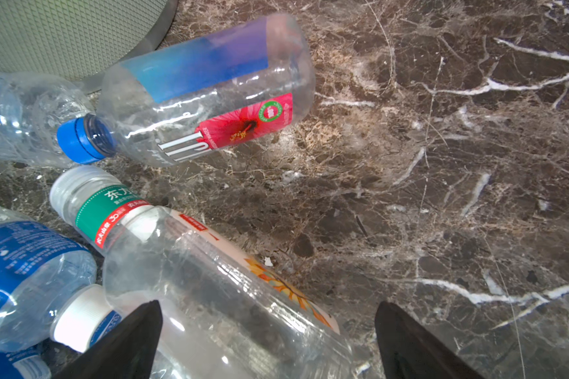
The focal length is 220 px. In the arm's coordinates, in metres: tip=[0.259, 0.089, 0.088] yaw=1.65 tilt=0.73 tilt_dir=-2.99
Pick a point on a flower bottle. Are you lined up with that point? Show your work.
Flower bottle: at (206, 88)
Spot straight below the gripper: (270, 286)
Gap right in the picture ≈ -0.036 m
Gap up in the picture ≈ 0.116 m
Picture right, in the arm's axes = (cos(yaw), sin(yaw)) = (cos(1.65), sin(1.65)) = (-0.079, 0.997)
Picture up, in the arm's axes = (-sin(yaw), cos(yaw)) = (-0.997, -0.079)
Move = gap right * picture right + gap up * picture up = -0.036 * (-0.079, 0.997) + 0.116 * (-0.997, -0.079) = (-0.113, -0.045) m
Target = tip + move = (0.259, 0.089) + (-0.113, -0.045) = (0.146, 0.044) m
Length of the move = sqrt((-0.113)^2 + (-0.045)^2) = 0.122 m
Lined up (within 0.02 m)? 0.122 >= 0.02, so no
